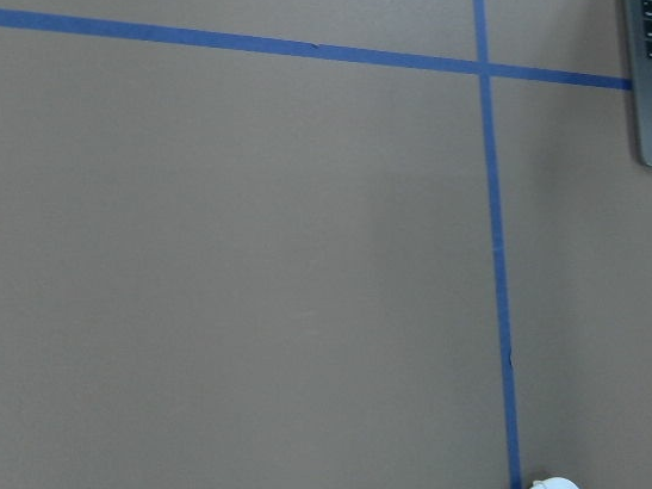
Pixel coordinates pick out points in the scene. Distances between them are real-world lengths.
Between the spot at <148, 447> and the spot at <356, 459>, how far is it?
Answer: Approximately 12.9 cm
The spot at <148, 447> is how far from the camera?
Answer: Approximately 32.0 cm
how far apart the spot at <215, 136> and the spot at <504, 427>
Answer: Approximately 28.5 cm
Distance from camera to the spot at <107, 59>: does it exceed 69 cm?
Answer: No
Which is at less depth: the spot at <356, 459> or the spot at <88, 415>?
Answer: The spot at <88, 415>
Judging from the image, how far is the spot at <107, 59> from the spot at <88, 415>?
Answer: Approximately 20.3 cm
Give me the range from the camera to the spot at <610, 257>.
Answer: Approximately 44.0 cm
